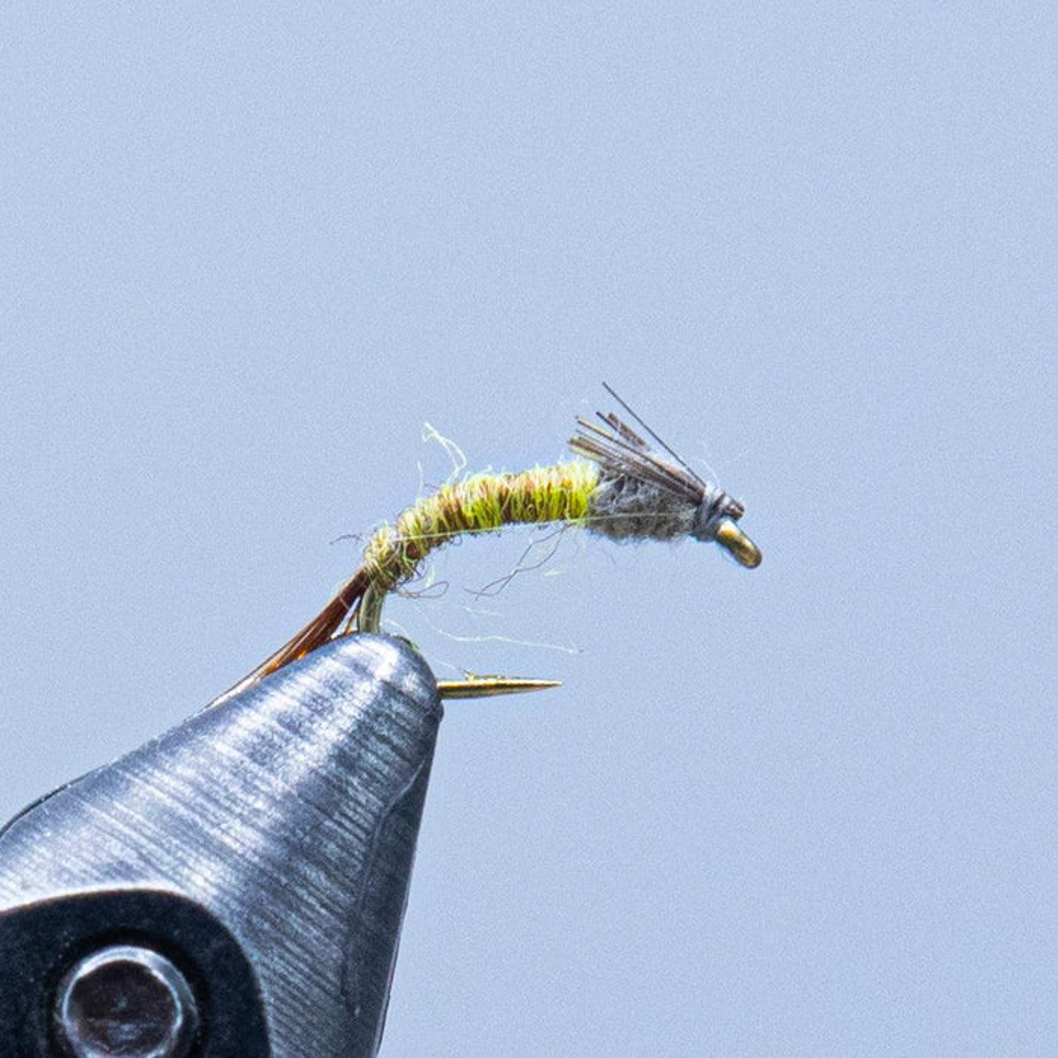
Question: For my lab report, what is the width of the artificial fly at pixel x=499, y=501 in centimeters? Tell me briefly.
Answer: The artificial fly at pixel x=499, y=501 is roughly 0.4 centimeters across.

